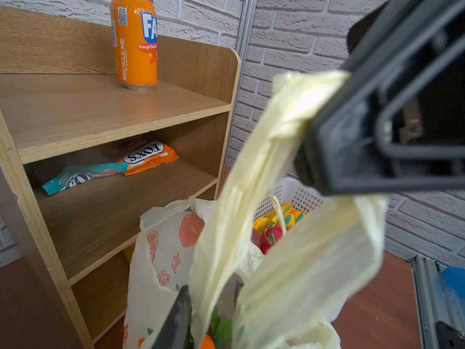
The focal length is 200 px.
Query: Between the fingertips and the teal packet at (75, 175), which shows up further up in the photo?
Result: the teal packet at (75, 175)
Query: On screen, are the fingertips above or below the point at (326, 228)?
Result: below
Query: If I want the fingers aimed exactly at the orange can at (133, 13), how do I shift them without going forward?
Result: left 10.7 centimeters, up 15.9 centimeters
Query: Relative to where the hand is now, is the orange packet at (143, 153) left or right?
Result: left
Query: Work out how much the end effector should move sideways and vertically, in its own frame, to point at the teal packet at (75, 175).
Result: left 23.0 centimeters, down 5.4 centimeters
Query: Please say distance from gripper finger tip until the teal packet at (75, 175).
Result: 34.1 centimeters
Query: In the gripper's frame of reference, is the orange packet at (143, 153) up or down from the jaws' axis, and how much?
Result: down 5.7 centimeters
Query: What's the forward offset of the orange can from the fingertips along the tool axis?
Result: 28.4 centimeters
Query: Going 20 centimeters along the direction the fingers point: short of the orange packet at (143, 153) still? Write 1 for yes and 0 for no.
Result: 1
